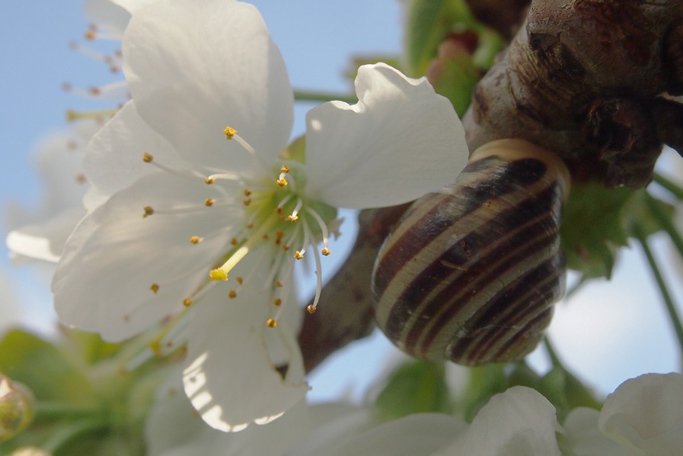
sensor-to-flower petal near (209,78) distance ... 10 cm
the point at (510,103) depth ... 9 cm
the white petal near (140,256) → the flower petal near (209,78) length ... 2 cm
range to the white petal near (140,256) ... 10 cm
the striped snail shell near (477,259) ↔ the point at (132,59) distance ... 3 cm
